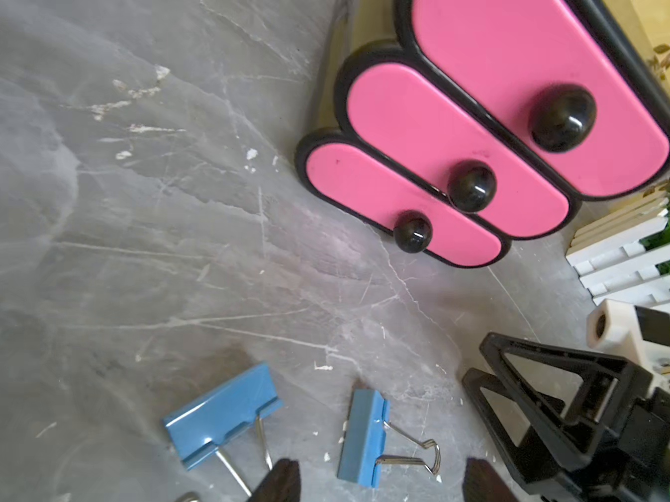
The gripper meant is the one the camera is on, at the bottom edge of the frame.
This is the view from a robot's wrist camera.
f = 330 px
In the end effector's frame, what displacement reaches the knob at (x=565, y=110), in centimeters? Answer in JSON. Positive means left and up and forward. Answer: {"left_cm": -9.0, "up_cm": 8.8, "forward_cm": 11.5}
With 30 cm more along my pointing direction, would I still be short of the drawer at (x=402, y=115)? Answer in JSON. Answer: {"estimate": false}
What's the remaining forward stroke to the blue binder clip at (x=362, y=452), in centimeters? Answer in JSON. Answer: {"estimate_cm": 7.4}
How far left or right should I steer the arm to line up with the blue binder clip at (x=362, y=452), in centimeters? Answer in JSON. Use signs: + is left. Answer: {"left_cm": 0.8}
For a straight-on approach to the drawer at (x=402, y=115), what lateral and vertical repositioning does the gripper need first, in centimeters? Answer in JSON. Positive means left and up. Answer: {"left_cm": -1.5, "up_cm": 8.5}
